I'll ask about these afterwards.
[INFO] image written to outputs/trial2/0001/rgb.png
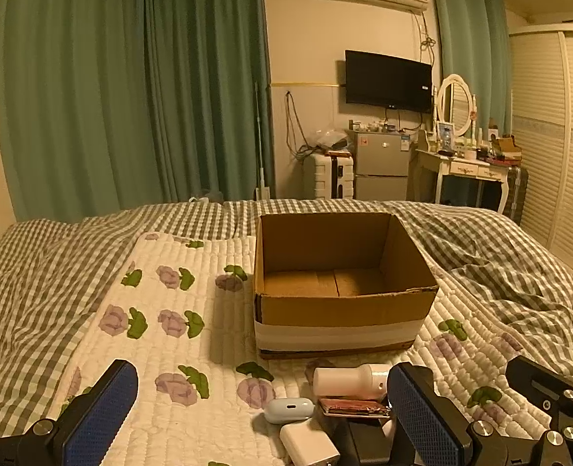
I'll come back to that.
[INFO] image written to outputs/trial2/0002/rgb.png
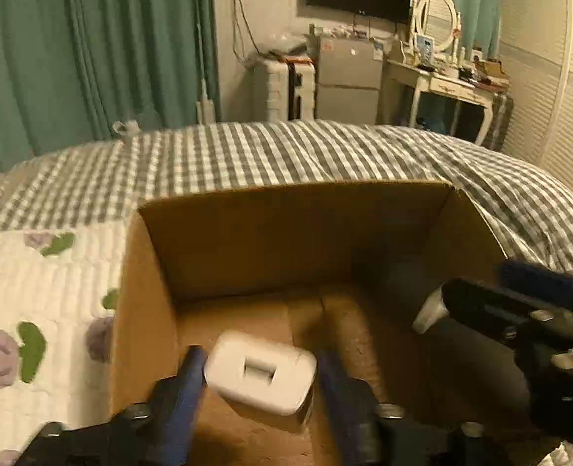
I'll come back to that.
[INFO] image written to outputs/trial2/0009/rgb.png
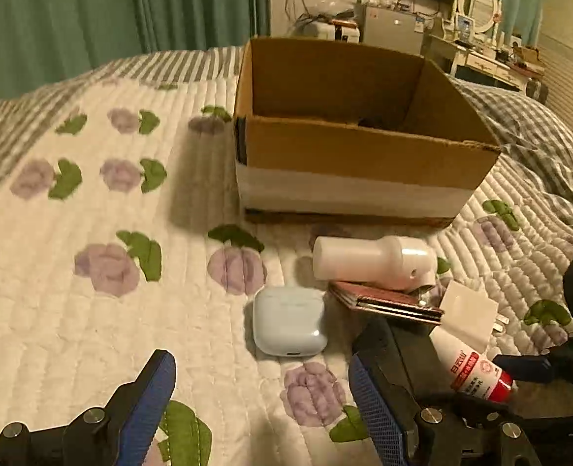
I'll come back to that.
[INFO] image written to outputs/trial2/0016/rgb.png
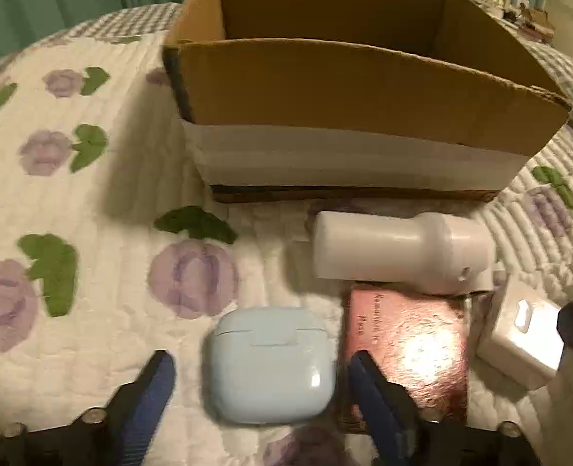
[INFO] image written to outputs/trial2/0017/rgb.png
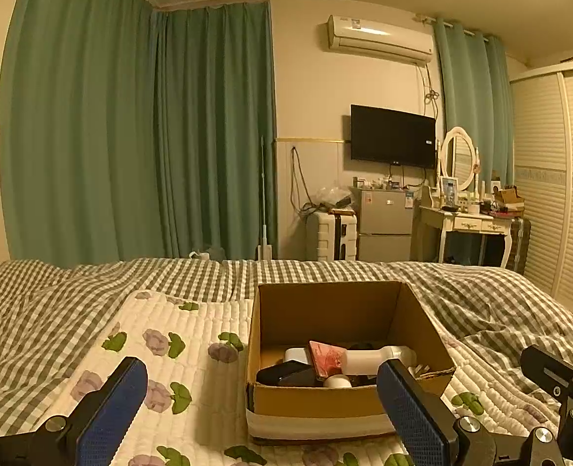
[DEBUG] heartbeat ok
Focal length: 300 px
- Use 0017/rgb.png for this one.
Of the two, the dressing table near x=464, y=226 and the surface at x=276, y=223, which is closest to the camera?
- the dressing table near x=464, y=226
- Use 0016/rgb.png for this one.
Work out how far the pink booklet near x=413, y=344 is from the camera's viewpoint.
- 128 mm
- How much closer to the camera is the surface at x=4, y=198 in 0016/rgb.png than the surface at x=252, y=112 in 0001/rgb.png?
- 2127 mm
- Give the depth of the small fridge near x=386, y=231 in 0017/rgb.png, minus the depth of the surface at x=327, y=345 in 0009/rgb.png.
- 1828 mm
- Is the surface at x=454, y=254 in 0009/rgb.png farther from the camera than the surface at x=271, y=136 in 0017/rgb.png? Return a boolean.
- false
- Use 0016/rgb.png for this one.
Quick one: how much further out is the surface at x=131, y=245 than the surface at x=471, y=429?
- 79 mm
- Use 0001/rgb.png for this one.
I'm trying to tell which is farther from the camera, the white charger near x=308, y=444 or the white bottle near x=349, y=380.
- the white bottle
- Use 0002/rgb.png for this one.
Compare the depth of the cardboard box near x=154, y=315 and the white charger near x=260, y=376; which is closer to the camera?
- the white charger
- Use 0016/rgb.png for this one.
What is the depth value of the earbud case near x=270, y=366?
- 104 mm
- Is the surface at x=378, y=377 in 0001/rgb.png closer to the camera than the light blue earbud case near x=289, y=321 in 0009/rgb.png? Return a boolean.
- false
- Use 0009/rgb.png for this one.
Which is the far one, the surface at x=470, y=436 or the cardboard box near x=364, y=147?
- the cardboard box near x=364, y=147
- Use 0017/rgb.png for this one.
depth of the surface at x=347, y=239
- 1963 mm
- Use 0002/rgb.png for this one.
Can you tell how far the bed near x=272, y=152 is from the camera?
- 401 mm
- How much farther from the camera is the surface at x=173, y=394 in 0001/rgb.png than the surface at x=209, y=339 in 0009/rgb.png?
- 63 mm
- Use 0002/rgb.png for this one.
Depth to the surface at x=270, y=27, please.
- 1626 mm
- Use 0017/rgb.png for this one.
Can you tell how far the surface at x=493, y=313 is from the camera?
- 420 mm
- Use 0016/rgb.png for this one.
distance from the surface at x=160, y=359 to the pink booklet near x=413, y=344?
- 111 mm
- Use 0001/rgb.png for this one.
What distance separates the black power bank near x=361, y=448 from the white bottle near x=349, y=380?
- 92 mm
